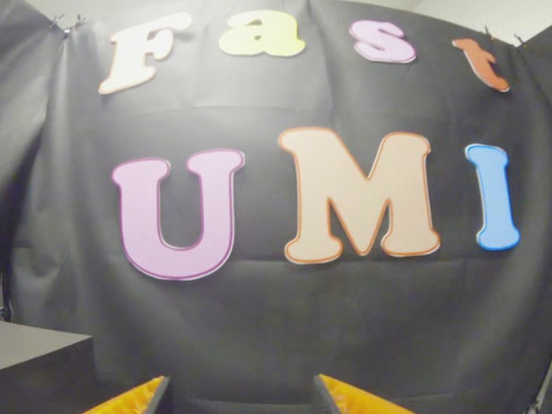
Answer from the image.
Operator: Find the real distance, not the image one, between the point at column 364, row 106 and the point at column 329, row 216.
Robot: It comes to 0.236 m.
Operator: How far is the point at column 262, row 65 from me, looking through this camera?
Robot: Depth: 0.545 m.
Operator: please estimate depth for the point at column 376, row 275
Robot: 0.452 m or so.
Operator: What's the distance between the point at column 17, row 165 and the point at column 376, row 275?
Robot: approx 0.731 m
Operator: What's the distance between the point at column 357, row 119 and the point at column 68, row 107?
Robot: Roughly 0.570 m.
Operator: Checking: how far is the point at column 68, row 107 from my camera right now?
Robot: It's 0.543 m away.
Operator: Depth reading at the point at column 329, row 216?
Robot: Looks like 0.463 m.
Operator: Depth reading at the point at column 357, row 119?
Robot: Looks like 0.505 m.
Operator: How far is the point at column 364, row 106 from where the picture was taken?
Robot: The depth is 0.516 m.
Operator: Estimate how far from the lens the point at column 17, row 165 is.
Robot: That's 0.508 m.
